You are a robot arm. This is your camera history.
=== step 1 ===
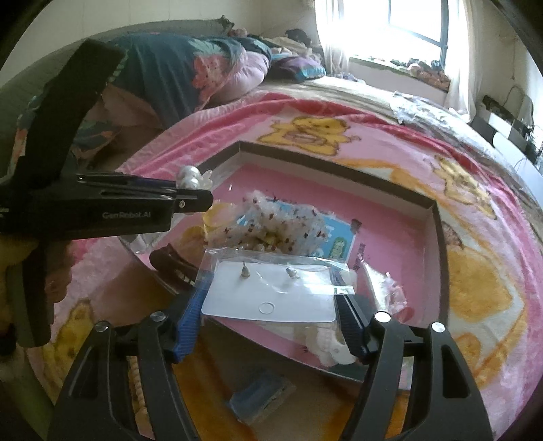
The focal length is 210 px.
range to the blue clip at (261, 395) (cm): 9.5
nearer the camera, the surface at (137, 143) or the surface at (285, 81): surface at (137, 143)
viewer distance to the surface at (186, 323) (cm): 7.2
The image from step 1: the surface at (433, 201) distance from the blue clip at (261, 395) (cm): 28.0
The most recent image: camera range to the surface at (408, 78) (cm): 161.4
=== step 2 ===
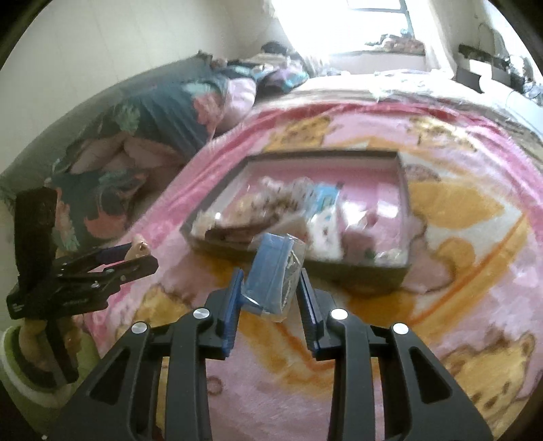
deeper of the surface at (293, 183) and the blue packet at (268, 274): surface at (293, 183)
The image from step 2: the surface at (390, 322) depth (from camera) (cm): 15.5
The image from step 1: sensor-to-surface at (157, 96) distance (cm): 35.0
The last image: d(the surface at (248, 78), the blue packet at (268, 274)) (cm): 121.9
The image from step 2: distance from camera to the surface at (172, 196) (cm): 48.9
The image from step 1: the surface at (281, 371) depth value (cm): 12.7
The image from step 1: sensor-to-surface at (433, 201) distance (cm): 20.8
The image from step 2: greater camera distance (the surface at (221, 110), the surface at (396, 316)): surface at (221, 110)
